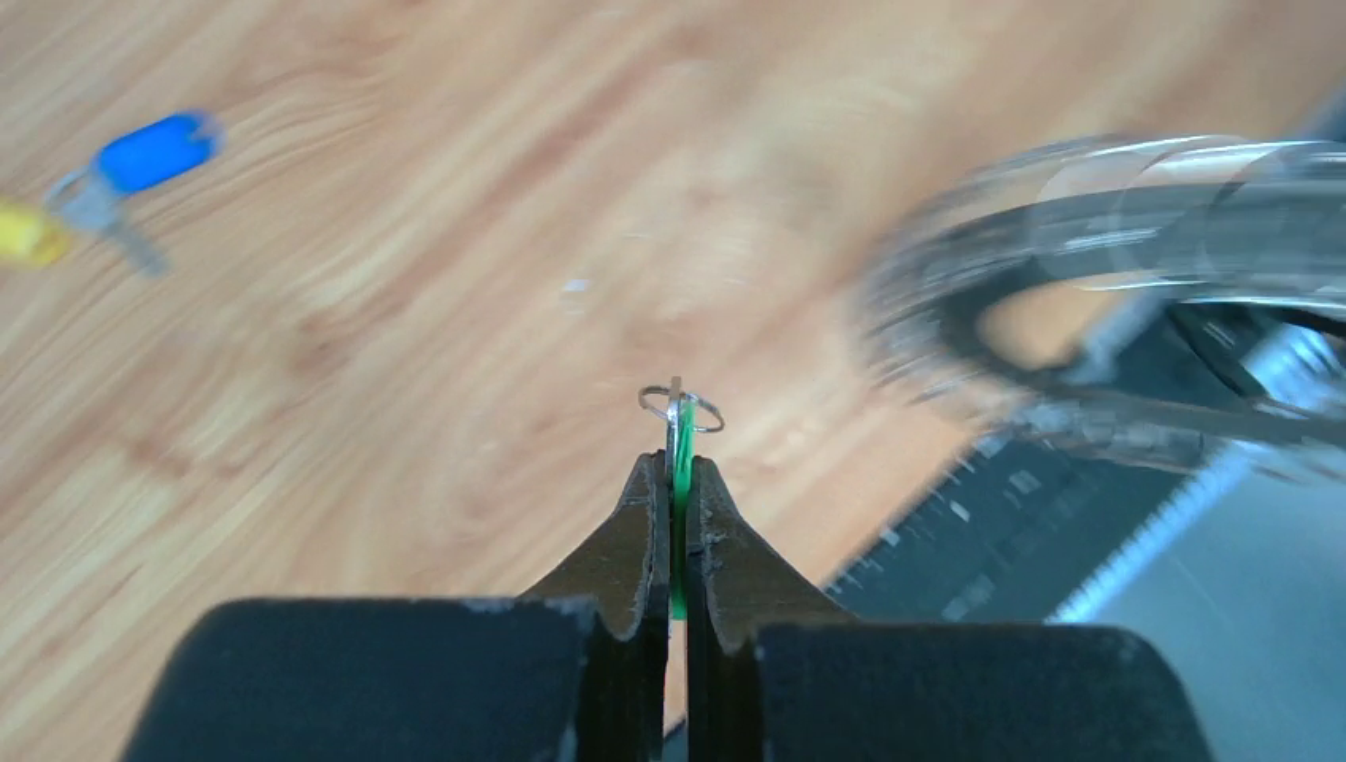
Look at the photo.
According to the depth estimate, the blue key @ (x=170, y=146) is 29cm from the camera.
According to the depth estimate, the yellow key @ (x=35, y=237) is 29cm from the camera.
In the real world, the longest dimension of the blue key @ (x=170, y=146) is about 5cm.
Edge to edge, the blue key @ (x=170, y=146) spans 2cm.
